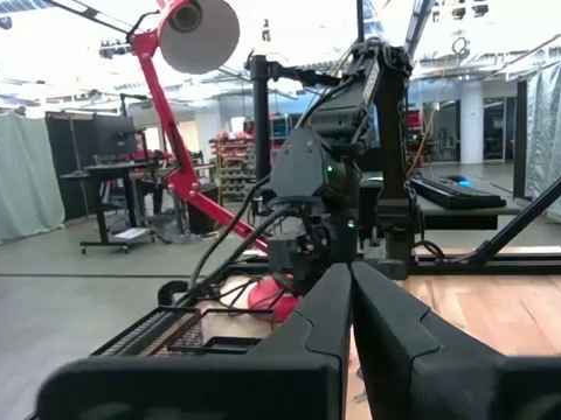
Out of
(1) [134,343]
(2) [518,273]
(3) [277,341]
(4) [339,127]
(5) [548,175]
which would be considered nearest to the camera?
(3) [277,341]

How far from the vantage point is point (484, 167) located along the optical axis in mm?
4005

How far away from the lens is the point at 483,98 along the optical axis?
395.6 cm

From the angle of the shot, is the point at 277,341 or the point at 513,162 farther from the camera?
the point at 513,162

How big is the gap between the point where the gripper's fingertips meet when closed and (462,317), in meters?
0.524

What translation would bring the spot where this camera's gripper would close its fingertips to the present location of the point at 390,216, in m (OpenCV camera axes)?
(0.187, -0.008, 0.584)

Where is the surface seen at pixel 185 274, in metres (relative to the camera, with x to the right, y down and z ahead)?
(-0.660, 0.455, 2.719)

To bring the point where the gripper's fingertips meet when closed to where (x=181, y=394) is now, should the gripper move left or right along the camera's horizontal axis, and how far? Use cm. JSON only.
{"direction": "left", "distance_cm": 3.0}

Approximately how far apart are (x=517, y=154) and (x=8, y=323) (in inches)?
178.10

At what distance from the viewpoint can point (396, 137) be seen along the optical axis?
631 mm

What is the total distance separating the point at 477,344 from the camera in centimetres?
5.9

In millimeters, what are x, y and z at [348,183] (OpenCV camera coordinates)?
(75, -29, 409)

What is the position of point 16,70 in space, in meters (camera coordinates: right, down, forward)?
(-2.852, -1.519, 4.376)

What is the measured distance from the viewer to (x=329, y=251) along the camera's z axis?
433 mm

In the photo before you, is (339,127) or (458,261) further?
(458,261)

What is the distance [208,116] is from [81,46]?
5.137ft

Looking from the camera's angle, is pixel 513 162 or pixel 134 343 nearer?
pixel 134 343

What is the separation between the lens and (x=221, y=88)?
432.3 centimetres

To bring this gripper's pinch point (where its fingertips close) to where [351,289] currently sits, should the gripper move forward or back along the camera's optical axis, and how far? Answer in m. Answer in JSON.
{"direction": "back", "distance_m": 0.022}

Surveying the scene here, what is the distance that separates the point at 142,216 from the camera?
154.20 inches

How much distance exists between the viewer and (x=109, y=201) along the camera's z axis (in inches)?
155.67

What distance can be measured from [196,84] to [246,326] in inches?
165.05

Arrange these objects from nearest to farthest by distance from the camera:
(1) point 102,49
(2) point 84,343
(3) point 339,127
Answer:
(3) point 339,127 < (2) point 84,343 < (1) point 102,49

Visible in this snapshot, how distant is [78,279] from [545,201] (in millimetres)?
3012

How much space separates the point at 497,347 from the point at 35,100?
5381mm

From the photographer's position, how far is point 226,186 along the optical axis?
4.219 meters

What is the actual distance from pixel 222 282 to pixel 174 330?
21.4 centimetres
